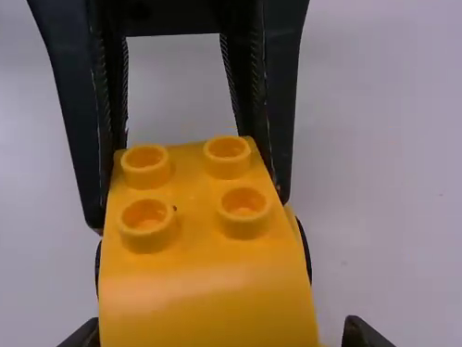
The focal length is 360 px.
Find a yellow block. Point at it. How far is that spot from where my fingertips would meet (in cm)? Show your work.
Where the fingertips would meet: pixel (228, 339), depth ~ 9.5 cm
Yellow block: pixel (209, 331), depth ~ 5.7 cm
Forward = object depth - fingertip depth = 5.7 - 9.5 = -3.8 cm
Right of the fingertips ~ -0.3 cm
Down from the fingertips ~ -1.5 cm
Distance = sqrt(forward**2 + right**2 + down**2) = sqrt((-3.8)**2 + (-0.3)**2 + (-1.5)**2) = 4.1 cm
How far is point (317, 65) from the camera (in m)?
0.23
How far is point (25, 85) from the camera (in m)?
0.22
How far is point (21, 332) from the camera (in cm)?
11.7
